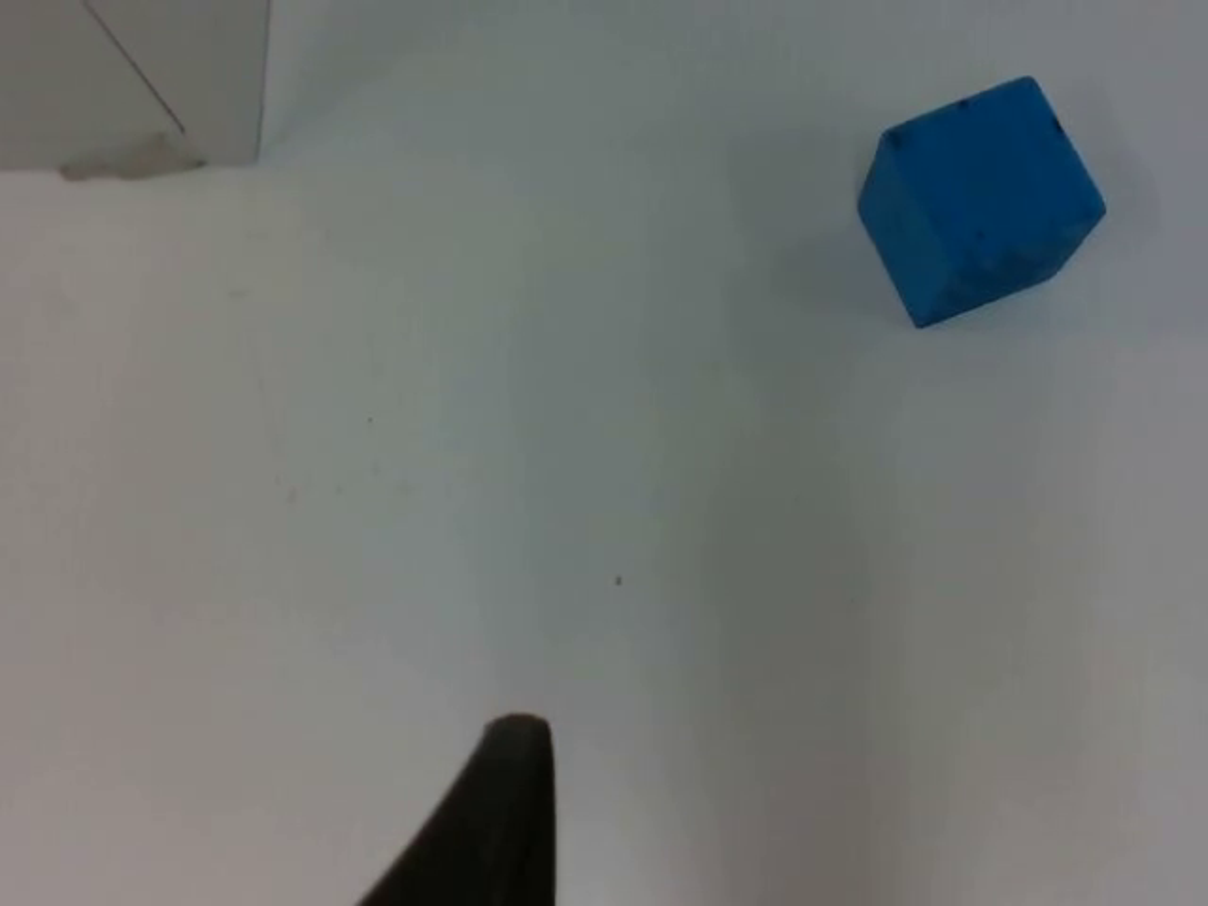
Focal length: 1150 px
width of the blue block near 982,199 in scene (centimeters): 6.8
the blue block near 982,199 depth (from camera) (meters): 0.340
